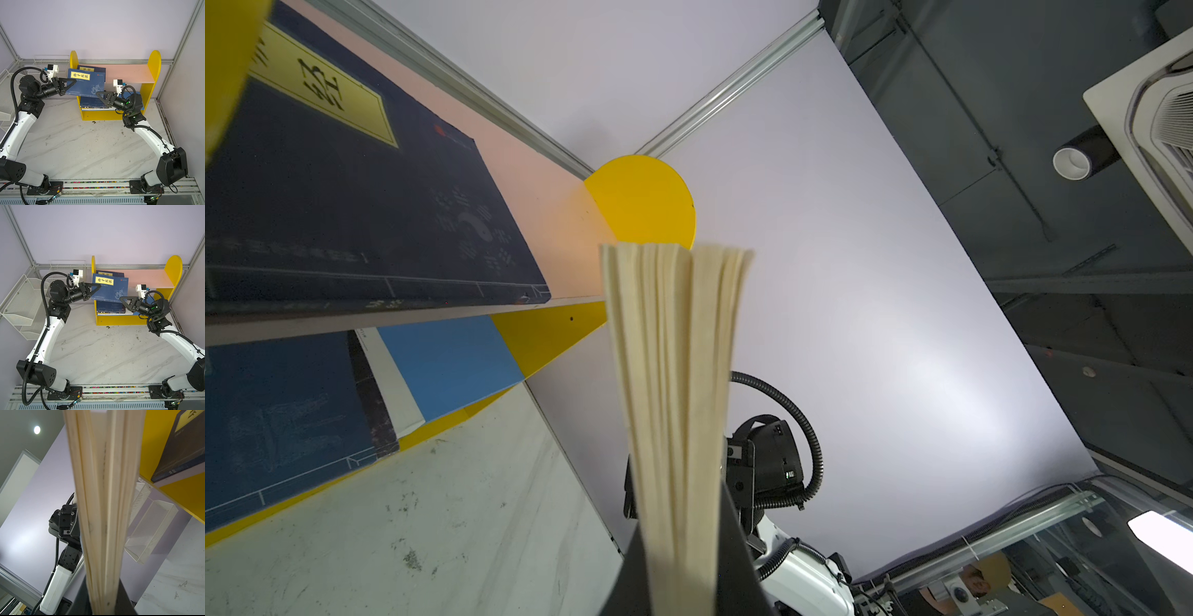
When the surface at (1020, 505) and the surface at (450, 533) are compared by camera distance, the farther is the surface at (1020, 505).
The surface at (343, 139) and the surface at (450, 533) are 55.8 cm apart.
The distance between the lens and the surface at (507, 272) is 22.9 cm.
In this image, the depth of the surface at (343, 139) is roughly 15.4 cm.
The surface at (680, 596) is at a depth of 6.5 cm.
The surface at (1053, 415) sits 67.6 cm from the camera.
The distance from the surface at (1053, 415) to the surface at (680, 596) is 94.9 cm.
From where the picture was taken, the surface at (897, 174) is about 70.0 cm away.
